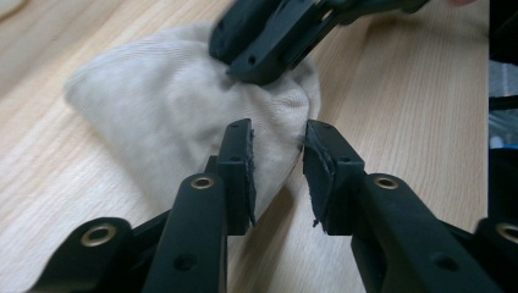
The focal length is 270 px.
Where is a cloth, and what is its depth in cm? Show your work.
Pixel: (153, 93)
Opposite edges: (72, 76), (297, 156)
Apparent size = sqrt((297 - 72)^2 + (156 - 76)^2) = 239 px
Real size ≈ 8.3 cm
Distance = focal length * real size / apparent size = 270 * 8.3 / 239 = 9.4 cm
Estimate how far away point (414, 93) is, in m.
0.158
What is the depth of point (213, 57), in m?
0.104
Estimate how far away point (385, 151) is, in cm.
13.5
